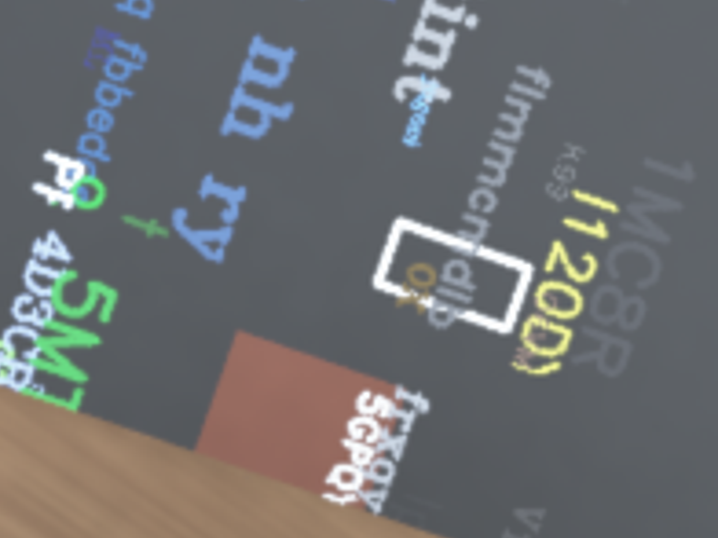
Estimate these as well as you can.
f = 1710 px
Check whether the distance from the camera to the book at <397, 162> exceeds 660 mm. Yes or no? No.
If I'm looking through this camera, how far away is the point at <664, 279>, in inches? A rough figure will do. 13 in.
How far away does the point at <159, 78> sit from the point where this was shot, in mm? 318 mm.
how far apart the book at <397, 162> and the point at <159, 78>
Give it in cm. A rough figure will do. 5 cm.
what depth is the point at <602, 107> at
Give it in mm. 321 mm.
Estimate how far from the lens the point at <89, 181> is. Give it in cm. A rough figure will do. 32 cm.
